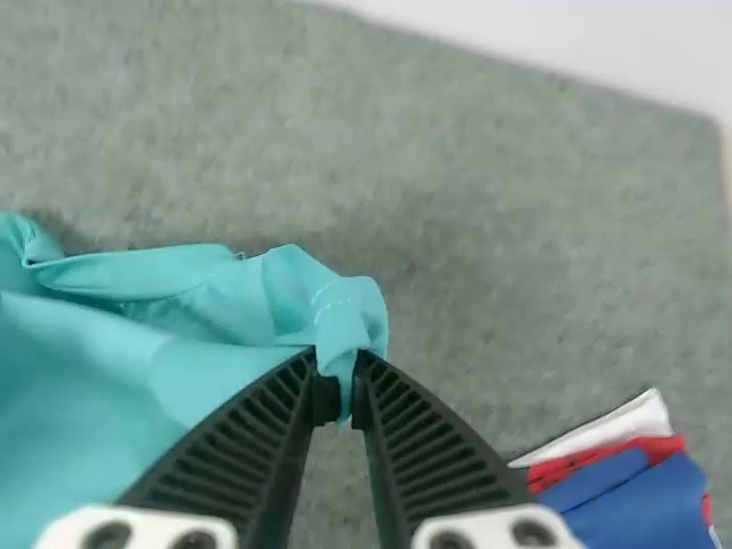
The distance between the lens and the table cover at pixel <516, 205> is 417 mm.
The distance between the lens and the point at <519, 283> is 400 mm.
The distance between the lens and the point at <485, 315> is 384 mm.
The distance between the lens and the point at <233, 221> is 346 mm.
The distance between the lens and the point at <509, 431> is 368 mm.
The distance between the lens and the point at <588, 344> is 405 mm.
